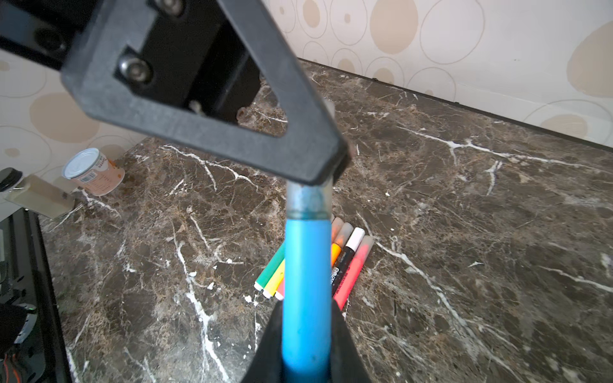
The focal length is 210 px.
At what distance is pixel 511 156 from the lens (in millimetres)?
340

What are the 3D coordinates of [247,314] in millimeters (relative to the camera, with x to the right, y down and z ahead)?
(-76, 154, 285)

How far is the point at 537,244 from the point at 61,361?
2.121 feet

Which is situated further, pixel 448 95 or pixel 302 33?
pixel 302 33

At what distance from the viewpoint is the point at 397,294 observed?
0.27 m

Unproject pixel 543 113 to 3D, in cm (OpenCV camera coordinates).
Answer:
(41.5, -12.5, 37.2)

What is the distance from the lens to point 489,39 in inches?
14.30

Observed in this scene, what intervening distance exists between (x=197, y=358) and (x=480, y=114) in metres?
0.58

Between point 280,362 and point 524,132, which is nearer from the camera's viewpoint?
point 280,362

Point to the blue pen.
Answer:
(306,292)

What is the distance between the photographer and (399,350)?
0.776ft

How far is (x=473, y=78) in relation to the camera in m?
0.41

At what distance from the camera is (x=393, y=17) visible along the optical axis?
1.437ft

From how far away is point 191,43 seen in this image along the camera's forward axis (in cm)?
7.1

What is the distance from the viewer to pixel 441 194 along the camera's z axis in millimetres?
328

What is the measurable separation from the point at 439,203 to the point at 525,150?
171 millimetres

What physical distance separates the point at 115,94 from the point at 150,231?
1.319 feet

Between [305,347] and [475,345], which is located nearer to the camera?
[305,347]

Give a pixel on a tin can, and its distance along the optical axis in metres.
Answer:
(93, 172), 0.427 metres
